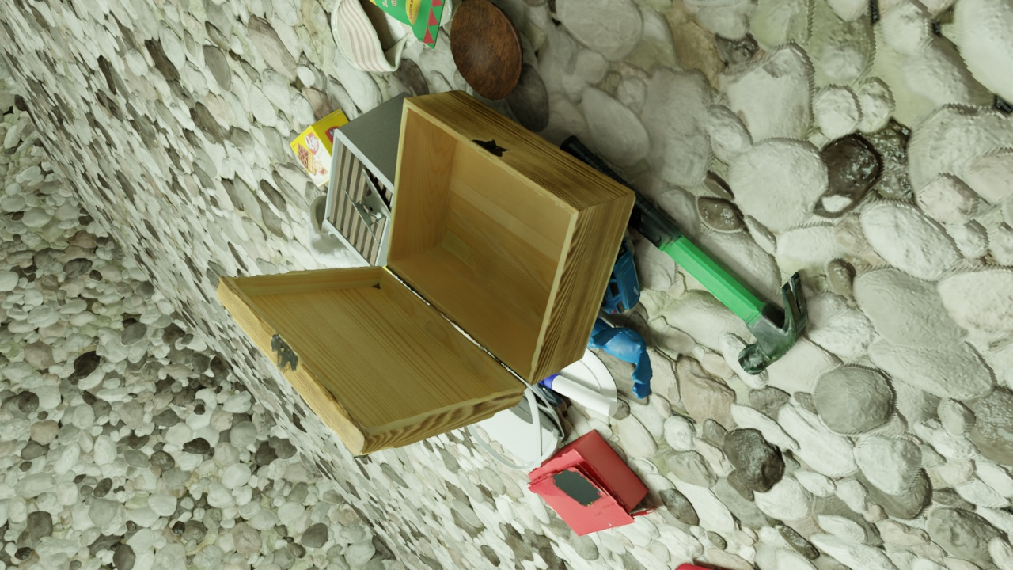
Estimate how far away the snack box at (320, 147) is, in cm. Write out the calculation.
Endpoints: (294, 155), (348, 119)
True span ≈ 10.2 cm
Span in the image = sqrt((348 - 294)^2 + (155 - 119)^2) = 65 px
Focal length ≈ 730 px
Depth = focal length * true span / span in the image = 730 * 10.2 / 65 = 114.6 cm
